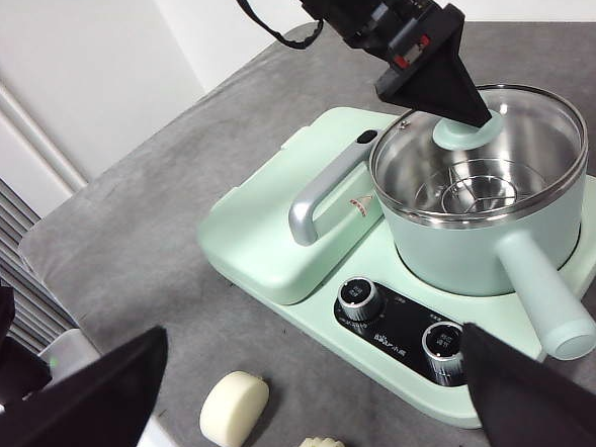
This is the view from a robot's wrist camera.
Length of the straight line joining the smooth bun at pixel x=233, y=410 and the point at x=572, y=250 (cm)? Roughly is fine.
30 cm
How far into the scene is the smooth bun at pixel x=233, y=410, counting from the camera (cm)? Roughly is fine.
39 cm
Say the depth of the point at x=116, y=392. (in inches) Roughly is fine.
4 in
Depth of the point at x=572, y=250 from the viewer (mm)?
349 mm
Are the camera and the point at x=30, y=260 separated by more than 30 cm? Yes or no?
Yes
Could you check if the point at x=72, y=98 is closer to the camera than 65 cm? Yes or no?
No
